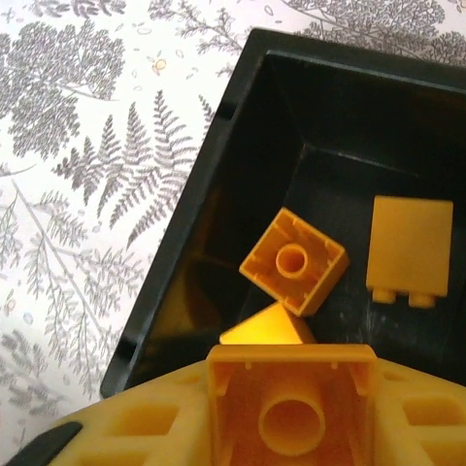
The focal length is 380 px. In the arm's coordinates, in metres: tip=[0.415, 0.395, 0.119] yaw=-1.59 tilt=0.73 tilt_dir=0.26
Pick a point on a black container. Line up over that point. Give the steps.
Black container: pixel (196, 194)
Spot straight below the gripper: (290, 377)
Error right in the image ≈ -0.036 m
Error up in the image ≈ 0.057 m
Image right, in the arm's axes = (cos(yaw), sin(yaw)) = (cos(-1.59), sin(-1.59)) = (-0.019, -1.000)
Image up, in the arm's axes = (-sin(yaw), cos(yaw)) = (1.000, -0.019)
Move = error right · image right + error up · image up = -0.036 · (-0.019, -1.000) + 0.057 · (1.000, -0.019) = (0.058, 0.035) m
New position = tip + move = (0.415, 0.395) + (0.058, 0.035) = (0.473, 0.430) m
Distance to move = √(0.058² + 0.035²) = 0.068 m
Lined up already (within 0.02 m)? 0.068 ≥ 0.02, so no
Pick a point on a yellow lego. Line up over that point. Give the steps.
Yellow lego: pixel (292, 389)
Spot straight below the gripper: (290, 377)
Error right in the image ≈ 0.006 m
Error up in the image ≈ 0.001 m
Image right, in the arm's axes = (cos(yaw), sin(yaw)) = (cos(-1.59), sin(-1.59)) = (-0.019, -1.000)
Image up, in the arm's axes = (-sin(yaw), cos(yaw)) = (1.000, -0.019)
Move = error right · image right + error up · image up = 0.006 · (-0.019, -1.000) + 0.001 · (1.000, -0.019) = (0.001, -0.006) m
New position = tip + move = (0.415, 0.395) + (0.001, -0.006) = (0.416, 0.389) m
Distance to move = √(0.001² + (-0.006)²) = 0.006 m
Lined up already (within 0.02 m)? 0.006 < 0.02, so yes
